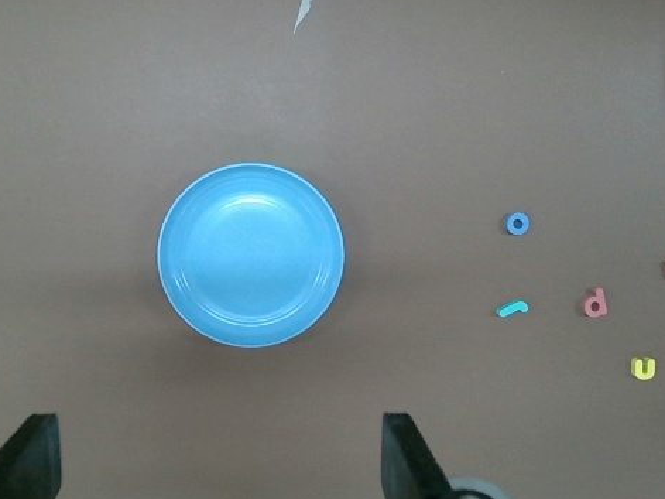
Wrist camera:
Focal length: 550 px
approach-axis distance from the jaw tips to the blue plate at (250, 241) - 17.1 inches
